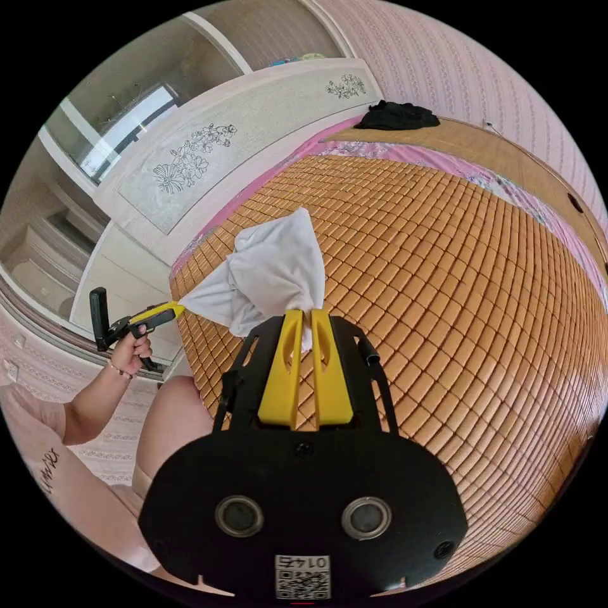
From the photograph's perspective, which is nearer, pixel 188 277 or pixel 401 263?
pixel 401 263

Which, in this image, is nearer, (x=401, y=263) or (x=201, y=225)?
(x=401, y=263)

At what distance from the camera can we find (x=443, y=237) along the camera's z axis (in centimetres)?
23.1

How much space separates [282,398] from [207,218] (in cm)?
81.9

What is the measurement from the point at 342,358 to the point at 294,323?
1.46 inches

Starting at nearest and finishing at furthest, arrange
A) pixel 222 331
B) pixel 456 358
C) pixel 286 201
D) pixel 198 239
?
pixel 456 358 < pixel 222 331 < pixel 286 201 < pixel 198 239

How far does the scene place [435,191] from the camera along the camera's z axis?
272 mm

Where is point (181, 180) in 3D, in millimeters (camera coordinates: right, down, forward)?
(-477, -497, 470)

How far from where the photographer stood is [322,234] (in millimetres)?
335

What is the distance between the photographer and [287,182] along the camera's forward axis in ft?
1.670

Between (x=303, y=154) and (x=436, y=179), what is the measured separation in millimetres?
589

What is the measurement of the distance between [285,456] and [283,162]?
0.913 meters

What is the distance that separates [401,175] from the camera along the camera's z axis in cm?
32.8

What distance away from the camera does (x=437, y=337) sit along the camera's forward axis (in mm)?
189

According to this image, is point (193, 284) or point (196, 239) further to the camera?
point (196, 239)

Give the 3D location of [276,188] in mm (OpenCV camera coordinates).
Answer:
(-99, -415, 517)

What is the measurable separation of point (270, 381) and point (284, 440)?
0.028 m

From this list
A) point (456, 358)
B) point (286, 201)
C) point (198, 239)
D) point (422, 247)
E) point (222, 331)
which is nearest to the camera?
point (456, 358)

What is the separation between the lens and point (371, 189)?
1.116 ft

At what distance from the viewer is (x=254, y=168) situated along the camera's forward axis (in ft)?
1.980

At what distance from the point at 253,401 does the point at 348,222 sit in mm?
348

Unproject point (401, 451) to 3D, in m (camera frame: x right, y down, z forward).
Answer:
(0.030, 0.044, 0.040)

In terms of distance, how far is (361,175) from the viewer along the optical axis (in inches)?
15.02
